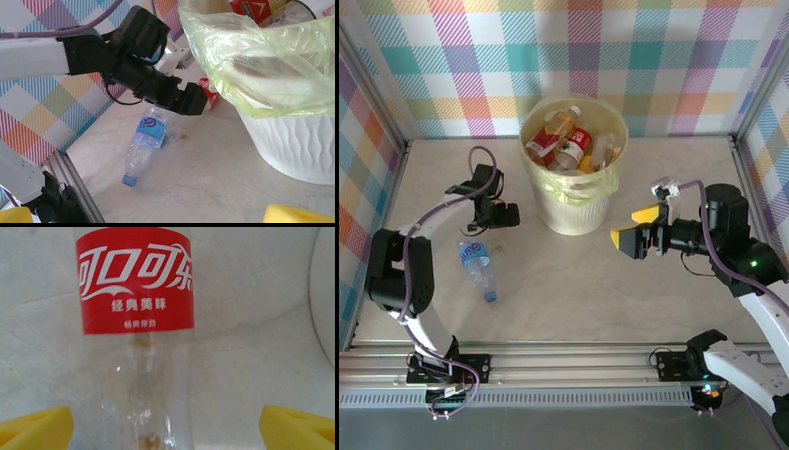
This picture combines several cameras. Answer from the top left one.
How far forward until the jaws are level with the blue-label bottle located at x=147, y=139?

Around 15.8 inches forward.

